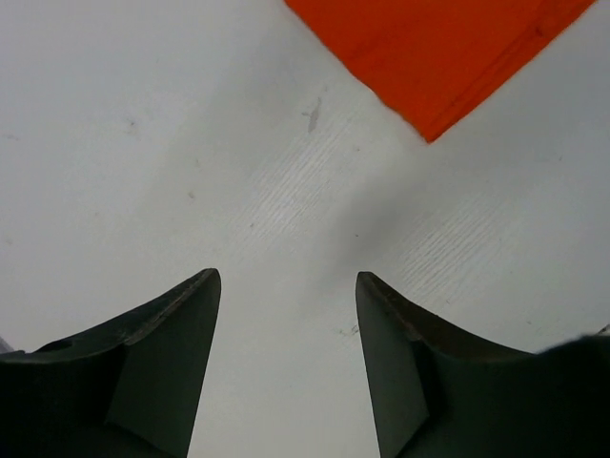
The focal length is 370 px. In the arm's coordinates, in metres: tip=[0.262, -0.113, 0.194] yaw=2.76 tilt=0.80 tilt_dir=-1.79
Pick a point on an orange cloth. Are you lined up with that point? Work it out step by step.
Orange cloth: at (433, 57)
Going straight down, the gripper lands at: (330, 235)
Offset right in the image ≈ 0.078 m
Offset up in the image ≈ 0.137 m
Image right, in the arm's axes = (cos(yaw), sin(yaw)) = (cos(2.76), sin(2.76)) = (-0.928, 0.372)
Image up, in the arm's axes = (-sin(yaw), cos(yaw)) = (-0.372, -0.928)
Move = offset right × image right + offset up × image up = 0.078 × (-0.928, 0.372) + 0.137 × (-0.372, -0.928) = (-0.123, -0.098) m
Target = tip + move = (0.262, -0.113) + (-0.123, -0.098) = (0.139, -0.211) m
Length of the move = √((-0.123)² + (-0.098)²) = 0.157 m
Lined up (within 0.02 m)? 0.157 ≥ 0.02, so no
